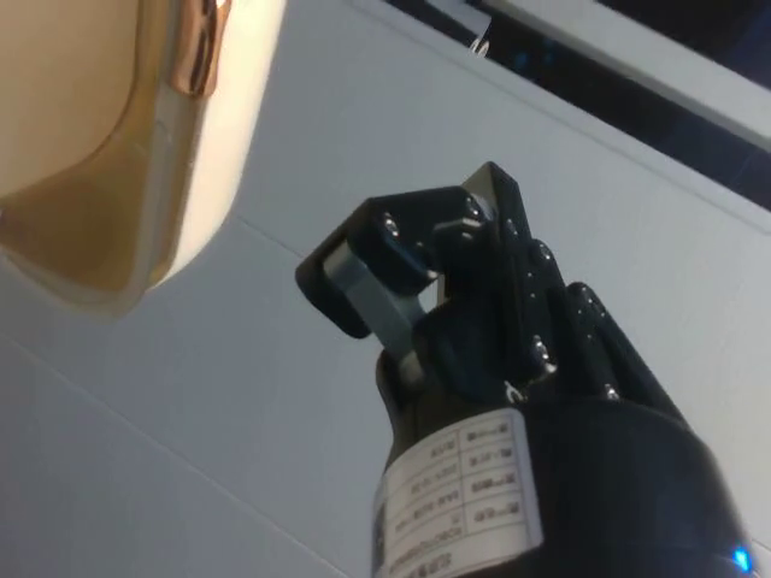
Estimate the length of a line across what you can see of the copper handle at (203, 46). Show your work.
Real size ≈ 1.4 cm
Edge pixels: (178, 44), (220, 49)
Size in the image = √((220 - 178)² + (49 - 44)²) = 42 px
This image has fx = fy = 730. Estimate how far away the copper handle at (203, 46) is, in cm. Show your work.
Depth = focal length · real size / size in the image = 730 · 1.4 / 42 = 24.3 cm
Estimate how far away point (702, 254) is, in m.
0.828
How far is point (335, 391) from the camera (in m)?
0.941
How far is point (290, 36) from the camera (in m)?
0.846
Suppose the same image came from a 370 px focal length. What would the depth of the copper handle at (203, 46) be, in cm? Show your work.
Depth = focal length · real size / size in the image = 370 · 1.4 / 42 = 12.3 cm
